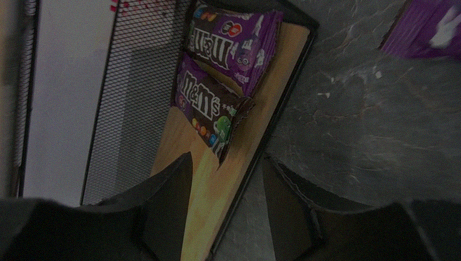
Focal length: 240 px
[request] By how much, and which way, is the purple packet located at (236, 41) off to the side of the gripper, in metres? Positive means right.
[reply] 0.007
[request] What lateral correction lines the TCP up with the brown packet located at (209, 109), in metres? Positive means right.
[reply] -0.015
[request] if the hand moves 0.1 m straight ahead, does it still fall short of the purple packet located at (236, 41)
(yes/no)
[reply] no
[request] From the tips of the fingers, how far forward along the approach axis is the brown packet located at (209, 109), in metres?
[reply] 0.058
